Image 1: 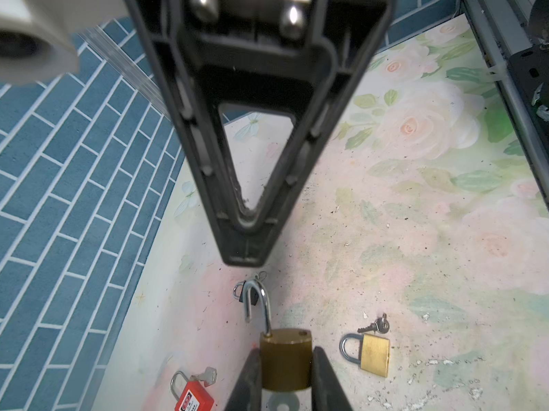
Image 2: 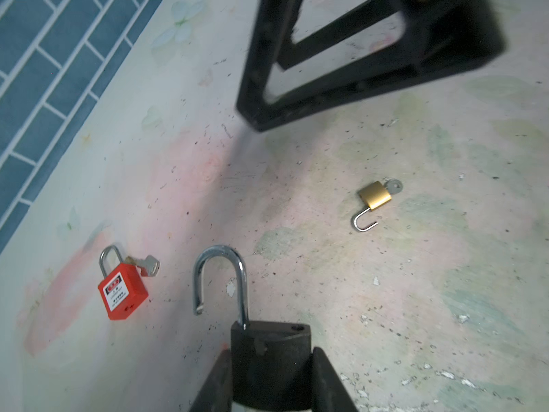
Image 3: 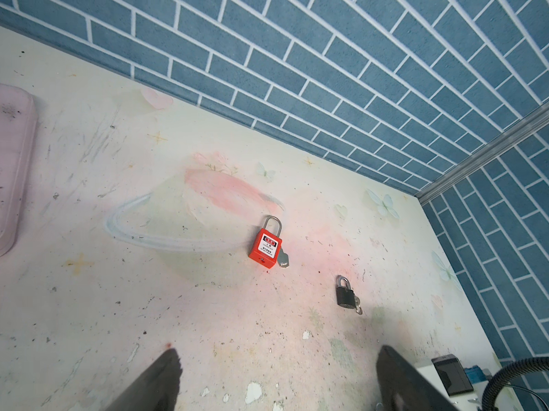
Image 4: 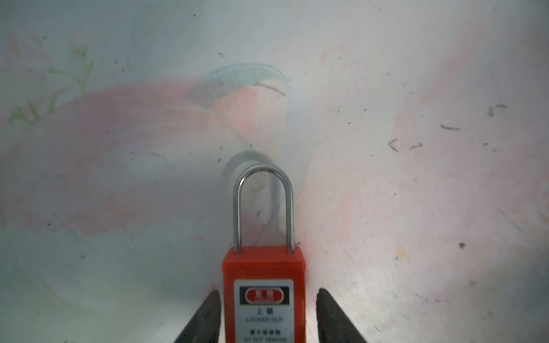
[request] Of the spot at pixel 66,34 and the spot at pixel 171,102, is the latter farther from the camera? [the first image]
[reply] No
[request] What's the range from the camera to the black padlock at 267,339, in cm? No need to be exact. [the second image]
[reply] 8 cm
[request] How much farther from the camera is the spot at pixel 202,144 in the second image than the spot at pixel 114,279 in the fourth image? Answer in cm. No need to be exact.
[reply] 20 cm
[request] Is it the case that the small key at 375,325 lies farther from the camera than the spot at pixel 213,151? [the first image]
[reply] Yes
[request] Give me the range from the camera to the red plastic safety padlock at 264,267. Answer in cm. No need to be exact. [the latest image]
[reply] 9 cm
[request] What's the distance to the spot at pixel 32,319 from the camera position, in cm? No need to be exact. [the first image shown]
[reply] 42 cm
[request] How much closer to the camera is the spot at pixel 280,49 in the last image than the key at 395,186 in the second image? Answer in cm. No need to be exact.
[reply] 11 cm
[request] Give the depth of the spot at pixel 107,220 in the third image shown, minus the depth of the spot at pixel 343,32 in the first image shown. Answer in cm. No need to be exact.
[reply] 22 cm
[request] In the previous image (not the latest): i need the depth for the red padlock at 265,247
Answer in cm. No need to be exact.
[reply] 34 cm
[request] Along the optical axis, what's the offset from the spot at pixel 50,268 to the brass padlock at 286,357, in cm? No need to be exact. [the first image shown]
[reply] -38 cm
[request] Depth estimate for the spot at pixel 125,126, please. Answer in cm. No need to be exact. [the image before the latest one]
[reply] 37 cm
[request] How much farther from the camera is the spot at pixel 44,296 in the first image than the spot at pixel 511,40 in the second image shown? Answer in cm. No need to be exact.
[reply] 21 cm
